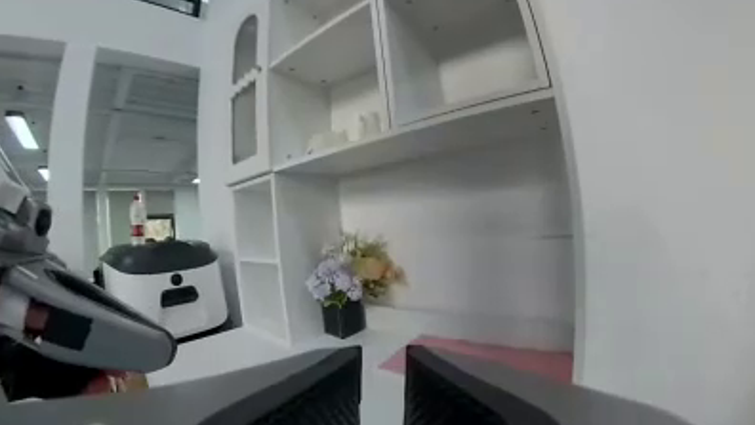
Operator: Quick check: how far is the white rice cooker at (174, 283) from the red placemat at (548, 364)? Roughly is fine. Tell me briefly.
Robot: 129 cm or so.
